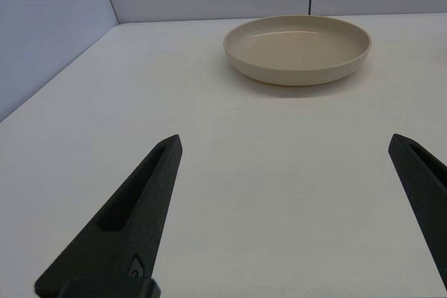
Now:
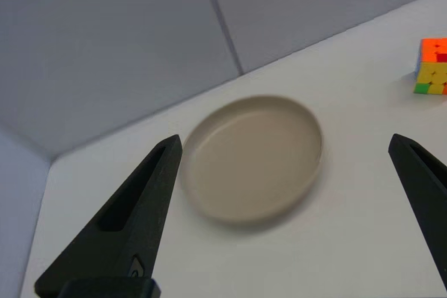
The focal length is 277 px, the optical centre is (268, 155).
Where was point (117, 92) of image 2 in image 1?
out of view
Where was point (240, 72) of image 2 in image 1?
[308, 13]
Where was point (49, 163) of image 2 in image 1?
[116, 24]
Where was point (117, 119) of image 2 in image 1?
[189, 10]
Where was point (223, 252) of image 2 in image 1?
[238, 99]
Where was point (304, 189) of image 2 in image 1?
[336, 73]
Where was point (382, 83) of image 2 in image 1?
[440, 47]
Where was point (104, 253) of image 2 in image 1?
on the gripper
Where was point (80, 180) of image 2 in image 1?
[136, 38]
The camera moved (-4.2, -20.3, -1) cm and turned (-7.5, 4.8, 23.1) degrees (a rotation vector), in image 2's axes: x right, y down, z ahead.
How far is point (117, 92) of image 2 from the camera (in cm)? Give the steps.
Match in image 1: out of view, so can't triangulate
Depth by eye ≈ 47.9 cm
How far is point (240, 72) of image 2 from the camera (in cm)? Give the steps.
Match in image 1: (308, 13)
Lens distortion: small
Corrected for the turn = (308, 13) rotated by (7.5, -4.8, -23.1) degrees = (216, -36)
Disparity in y = -36 - 72 = -108 px
Pixels from centre = -36 - 155 = -191 px
Depth = (focal length * move down - pixels from centre * move ahead) / disparity = (277 * (-20.3) - (-191) * (-1)) / (-108) = (-5623.1 - 191) / (-108) = -5814.1 / (-108) = 53.8 cm
